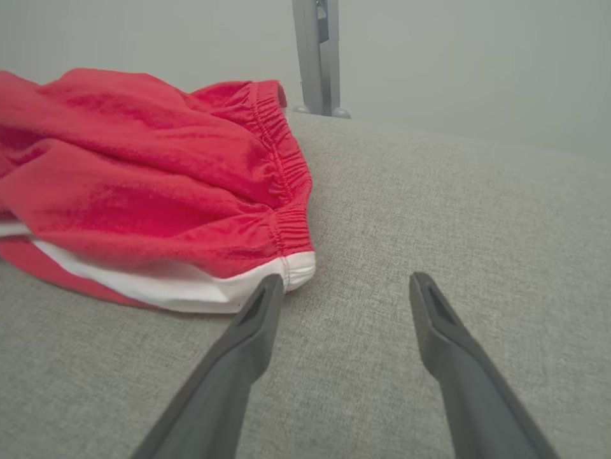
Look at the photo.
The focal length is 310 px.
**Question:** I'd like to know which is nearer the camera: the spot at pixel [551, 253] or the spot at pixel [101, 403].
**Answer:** spot at pixel [101, 403]

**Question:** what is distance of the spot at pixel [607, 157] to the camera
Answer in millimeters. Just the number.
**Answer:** 438

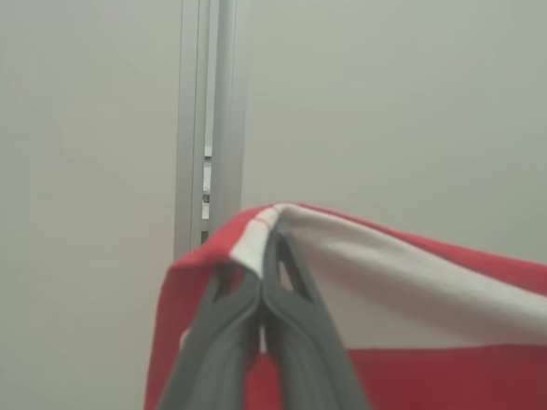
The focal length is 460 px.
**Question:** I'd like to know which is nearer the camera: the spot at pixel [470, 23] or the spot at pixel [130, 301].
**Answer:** spot at pixel [130, 301]

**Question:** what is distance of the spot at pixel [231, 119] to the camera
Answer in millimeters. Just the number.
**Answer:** 505

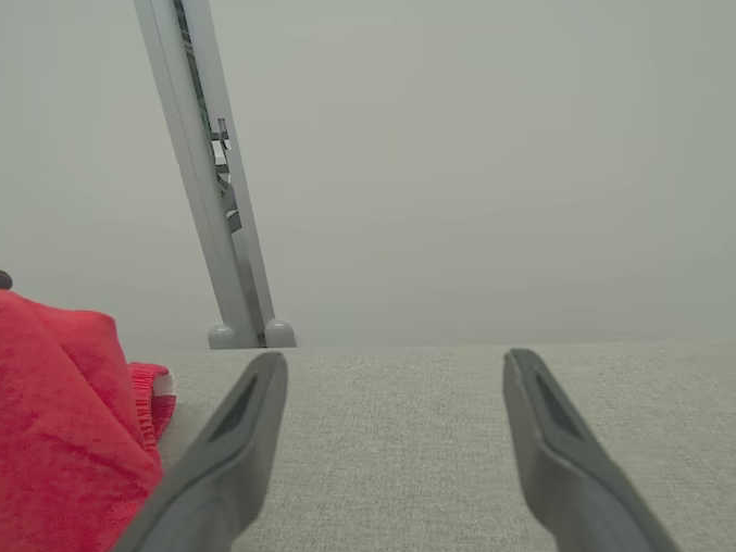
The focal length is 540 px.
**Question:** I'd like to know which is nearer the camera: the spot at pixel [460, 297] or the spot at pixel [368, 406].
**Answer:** spot at pixel [368, 406]

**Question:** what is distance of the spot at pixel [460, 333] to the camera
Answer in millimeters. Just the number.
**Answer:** 679

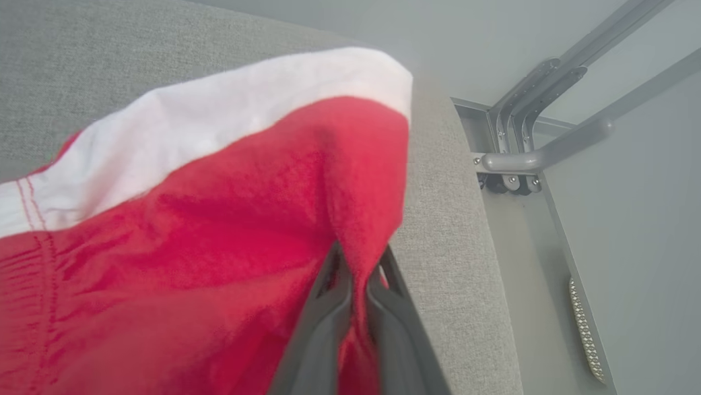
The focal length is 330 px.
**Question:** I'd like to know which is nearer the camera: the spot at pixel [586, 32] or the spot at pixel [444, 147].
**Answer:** spot at pixel [444, 147]

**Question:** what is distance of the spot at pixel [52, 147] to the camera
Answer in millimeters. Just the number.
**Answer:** 156

